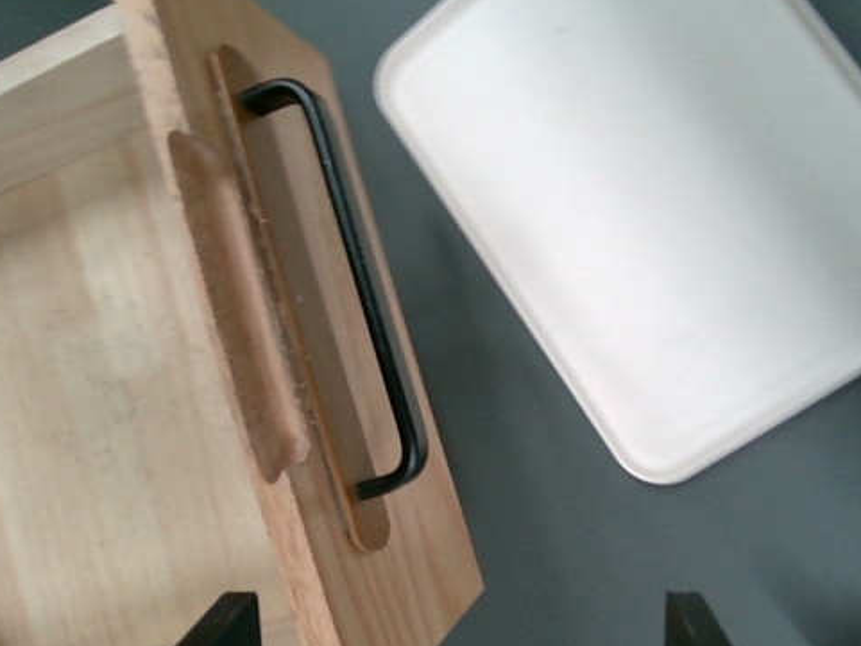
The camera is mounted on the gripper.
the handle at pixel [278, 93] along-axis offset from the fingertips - 5.1 inches
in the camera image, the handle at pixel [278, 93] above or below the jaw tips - Above
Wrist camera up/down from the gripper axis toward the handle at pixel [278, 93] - Up
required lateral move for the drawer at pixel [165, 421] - Left
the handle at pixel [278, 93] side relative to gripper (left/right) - Left
